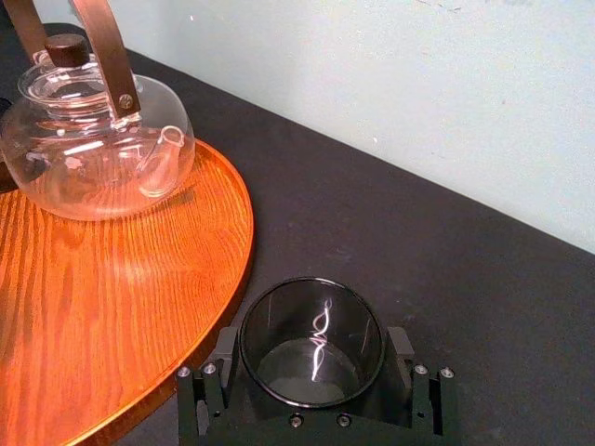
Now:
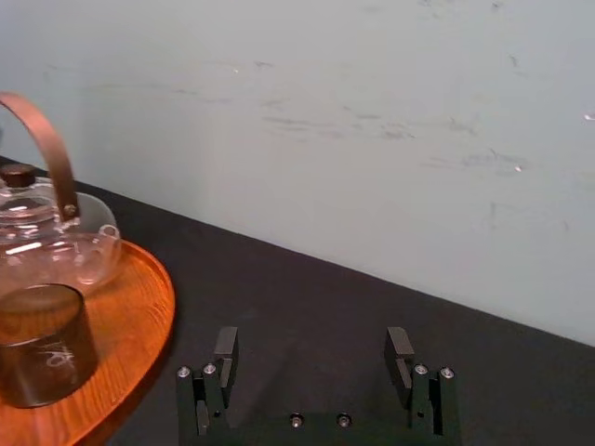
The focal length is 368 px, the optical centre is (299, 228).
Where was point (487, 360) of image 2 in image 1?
out of view
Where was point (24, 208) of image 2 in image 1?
[78, 96]
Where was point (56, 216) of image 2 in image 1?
[110, 110]
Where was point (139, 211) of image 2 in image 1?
[222, 102]
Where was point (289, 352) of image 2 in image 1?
[395, 320]
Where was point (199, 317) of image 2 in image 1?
[282, 251]
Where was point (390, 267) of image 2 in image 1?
[547, 211]
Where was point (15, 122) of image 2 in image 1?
out of view
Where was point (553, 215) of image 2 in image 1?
out of view
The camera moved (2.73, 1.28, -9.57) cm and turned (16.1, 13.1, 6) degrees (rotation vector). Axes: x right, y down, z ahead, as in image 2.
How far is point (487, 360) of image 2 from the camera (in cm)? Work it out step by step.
In image 1: out of view, so can't triangulate
Depth ≈ 32.2 cm
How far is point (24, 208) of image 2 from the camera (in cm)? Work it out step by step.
In image 1: (78, 96)
Lens distortion: small
Without the rotation = (78, 96) rotated by (-16.1, -13.1, -6) degrees = (-49, 222)
Parallax in x = -49 - 24 = -73 px
Pixels from centre = -49 - 299 = -348 px
Depth = (focal length * move right - pixels from centre * move ahead) / parallax = (368 * 2.73 - (-348) * (-9.57)) / (-73) = (1004.64 - 3330.36) / (-73) = -2325.72 / (-73) = 31.9 cm
